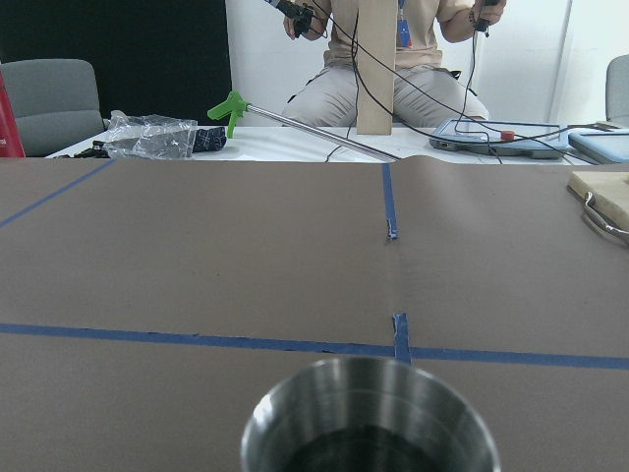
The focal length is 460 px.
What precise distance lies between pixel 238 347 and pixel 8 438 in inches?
5.06

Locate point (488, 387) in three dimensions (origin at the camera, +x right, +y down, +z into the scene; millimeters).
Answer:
(98, 84, 257)

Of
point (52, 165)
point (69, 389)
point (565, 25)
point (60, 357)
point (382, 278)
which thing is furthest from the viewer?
point (565, 25)

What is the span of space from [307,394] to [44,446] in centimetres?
19.4

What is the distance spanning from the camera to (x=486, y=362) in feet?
0.907

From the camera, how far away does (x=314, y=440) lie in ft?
0.359

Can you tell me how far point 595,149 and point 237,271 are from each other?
90.7 cm

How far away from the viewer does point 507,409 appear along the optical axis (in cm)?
24.3

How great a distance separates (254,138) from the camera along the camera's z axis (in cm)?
122.8

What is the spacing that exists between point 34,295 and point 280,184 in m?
0.302

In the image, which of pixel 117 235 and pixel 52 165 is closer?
pixel 117 235

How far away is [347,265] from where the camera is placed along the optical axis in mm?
385

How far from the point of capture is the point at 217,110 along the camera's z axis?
1235mm

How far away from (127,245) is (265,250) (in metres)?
0.133

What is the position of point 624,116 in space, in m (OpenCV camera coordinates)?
(1.325, -0.523, 1.946)

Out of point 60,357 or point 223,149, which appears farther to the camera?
point 223,149

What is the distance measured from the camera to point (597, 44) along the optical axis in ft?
7.457

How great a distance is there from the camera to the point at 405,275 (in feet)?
1.207

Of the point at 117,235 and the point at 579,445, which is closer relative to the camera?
the point at 579,445

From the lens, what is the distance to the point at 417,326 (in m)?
0.309

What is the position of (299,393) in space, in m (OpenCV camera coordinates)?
(-0.004, 0.036, 0.105)

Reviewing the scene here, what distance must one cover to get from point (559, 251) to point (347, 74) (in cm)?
120.6

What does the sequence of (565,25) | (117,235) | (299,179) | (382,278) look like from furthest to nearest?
1. (565,25)
2. (299,179)
3. (117,235)
4. (382,278)
